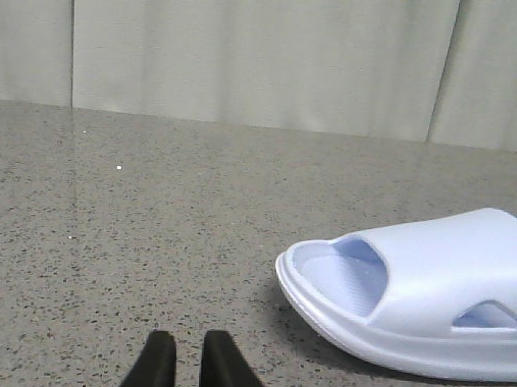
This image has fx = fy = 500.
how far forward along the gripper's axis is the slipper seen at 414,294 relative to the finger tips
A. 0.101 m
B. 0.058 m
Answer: A.
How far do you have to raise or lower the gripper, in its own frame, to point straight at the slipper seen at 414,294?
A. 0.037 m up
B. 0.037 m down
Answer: B.
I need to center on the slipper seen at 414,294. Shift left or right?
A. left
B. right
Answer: B.
